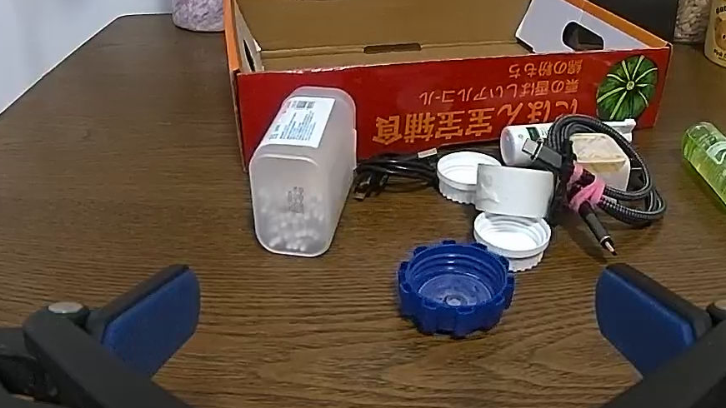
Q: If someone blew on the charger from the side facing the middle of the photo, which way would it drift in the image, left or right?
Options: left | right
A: right
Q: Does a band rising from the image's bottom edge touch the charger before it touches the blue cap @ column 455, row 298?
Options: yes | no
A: no
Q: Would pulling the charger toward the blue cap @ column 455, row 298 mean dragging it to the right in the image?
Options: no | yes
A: no
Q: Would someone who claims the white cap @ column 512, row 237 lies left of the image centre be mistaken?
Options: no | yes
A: yes
